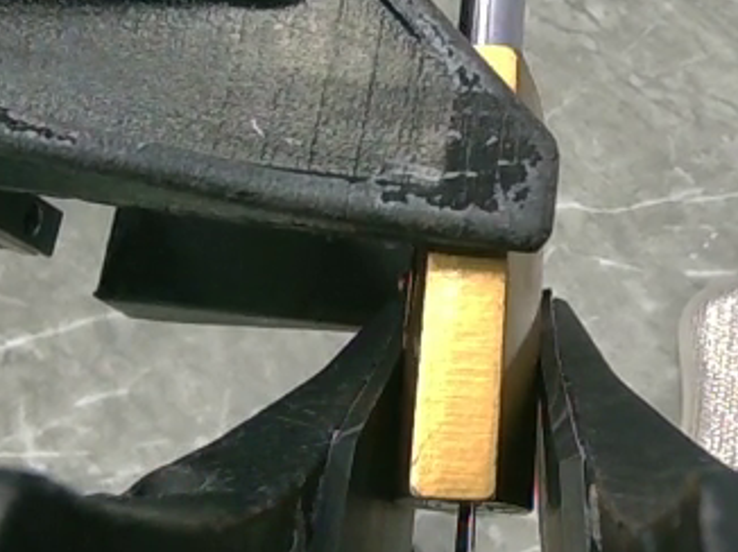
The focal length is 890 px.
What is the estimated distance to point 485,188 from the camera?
0.101m

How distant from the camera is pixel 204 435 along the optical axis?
0.452m

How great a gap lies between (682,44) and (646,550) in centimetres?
50.0

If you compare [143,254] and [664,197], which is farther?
[664,197]

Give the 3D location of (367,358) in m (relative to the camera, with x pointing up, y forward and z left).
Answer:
(-0.010, 0.113, 0.000)

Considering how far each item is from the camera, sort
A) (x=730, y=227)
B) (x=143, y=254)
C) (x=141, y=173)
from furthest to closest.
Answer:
(x=730, y=227) > (x=143, y=254) > (x=141, y=173)

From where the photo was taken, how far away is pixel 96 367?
483 mm

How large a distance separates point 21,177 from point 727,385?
0.348 m

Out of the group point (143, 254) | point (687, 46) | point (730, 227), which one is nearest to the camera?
point (143, 254)

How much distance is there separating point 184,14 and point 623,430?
0.067 m

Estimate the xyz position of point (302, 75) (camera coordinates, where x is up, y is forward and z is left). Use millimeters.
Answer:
(23, 104, 8)

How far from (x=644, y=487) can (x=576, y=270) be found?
38.1 centimetres

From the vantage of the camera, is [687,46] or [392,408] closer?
[392,408]

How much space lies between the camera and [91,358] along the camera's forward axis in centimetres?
48.6

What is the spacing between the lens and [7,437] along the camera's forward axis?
47.6 centimetres

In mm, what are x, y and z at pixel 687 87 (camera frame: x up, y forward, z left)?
(106, 477, -179)

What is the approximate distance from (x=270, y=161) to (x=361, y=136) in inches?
0.42

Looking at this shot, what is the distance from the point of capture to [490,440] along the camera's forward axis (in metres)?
0.099

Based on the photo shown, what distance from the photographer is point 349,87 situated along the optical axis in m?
0.104

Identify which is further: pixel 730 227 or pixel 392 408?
pixel 730 227

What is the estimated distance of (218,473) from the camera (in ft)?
0.262

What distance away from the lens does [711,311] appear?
40.2 centimetres

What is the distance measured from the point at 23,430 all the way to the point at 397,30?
16.61 inches
